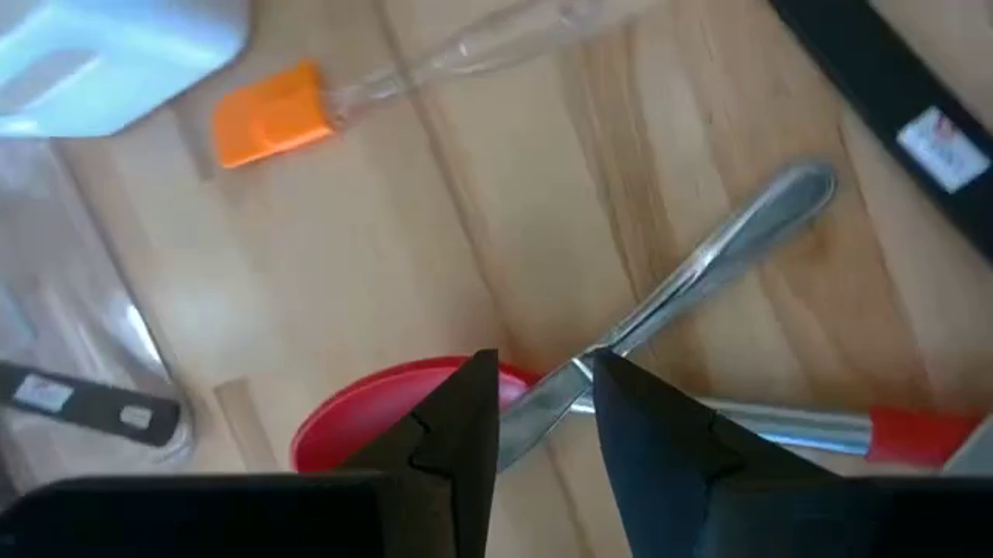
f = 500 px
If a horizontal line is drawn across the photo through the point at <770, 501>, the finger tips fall above it.
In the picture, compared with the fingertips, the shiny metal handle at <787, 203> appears higher.
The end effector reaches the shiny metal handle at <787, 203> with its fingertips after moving 9.0 cm to the right, 2.2 cm up and 7.8 cm forward.
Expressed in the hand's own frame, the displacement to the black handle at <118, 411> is 20.9 cm to the left, 9.5 cm down and 12.2 cm forward.
